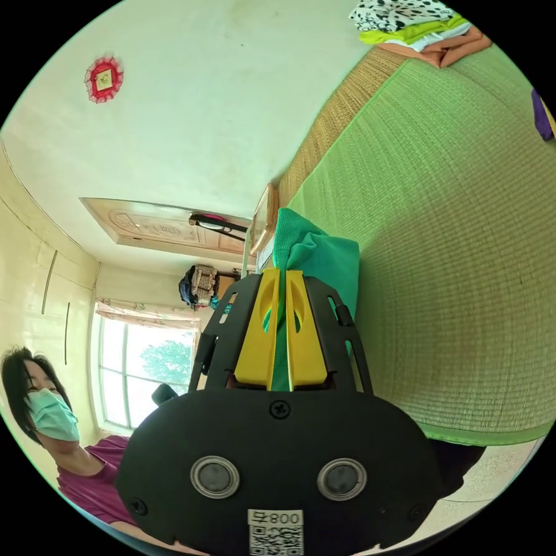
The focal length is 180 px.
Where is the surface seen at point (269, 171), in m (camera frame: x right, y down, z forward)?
(-0.053, -0.642, 0.950)

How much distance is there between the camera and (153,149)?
0.70 meters

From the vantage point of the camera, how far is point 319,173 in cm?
56.6

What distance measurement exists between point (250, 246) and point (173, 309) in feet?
8.04

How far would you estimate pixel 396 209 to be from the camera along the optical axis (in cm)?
27.8

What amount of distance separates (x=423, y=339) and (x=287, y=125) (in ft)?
3.12

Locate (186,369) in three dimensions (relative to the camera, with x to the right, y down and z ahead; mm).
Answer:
(-1799, 1786, 2908)

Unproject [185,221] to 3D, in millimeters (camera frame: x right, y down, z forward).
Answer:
(-904, -542, 1527)

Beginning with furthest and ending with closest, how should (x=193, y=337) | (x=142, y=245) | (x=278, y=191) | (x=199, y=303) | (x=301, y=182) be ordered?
(x=193, y=337) > (x=199, y=303) > (x=142, y=245) > (x=278, y=191) > (x=301, y=182)

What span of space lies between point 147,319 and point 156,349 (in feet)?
2.16

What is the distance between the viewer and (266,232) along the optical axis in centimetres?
93.3

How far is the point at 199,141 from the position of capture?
71.5 centimetres

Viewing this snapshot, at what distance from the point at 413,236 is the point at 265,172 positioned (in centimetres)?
96.4

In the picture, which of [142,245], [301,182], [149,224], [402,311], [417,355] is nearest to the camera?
[417,355]

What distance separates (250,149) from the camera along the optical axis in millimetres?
790

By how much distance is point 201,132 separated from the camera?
2.180 ft

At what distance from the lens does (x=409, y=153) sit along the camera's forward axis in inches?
9.18

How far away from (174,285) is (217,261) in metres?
1.28

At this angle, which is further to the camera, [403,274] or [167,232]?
[167,232]

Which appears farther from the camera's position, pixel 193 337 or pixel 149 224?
pixel 193 337

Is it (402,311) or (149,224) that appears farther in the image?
(149,224)

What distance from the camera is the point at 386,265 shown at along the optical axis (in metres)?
0.30

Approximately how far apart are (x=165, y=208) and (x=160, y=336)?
266.3 centimetres
